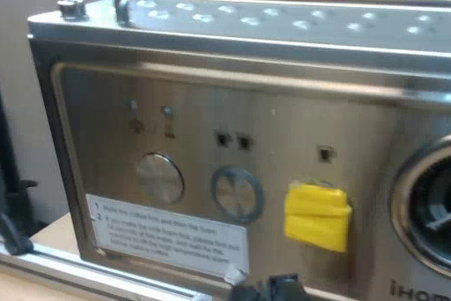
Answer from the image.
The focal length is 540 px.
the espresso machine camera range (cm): 16.0
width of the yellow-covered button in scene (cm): 2.1
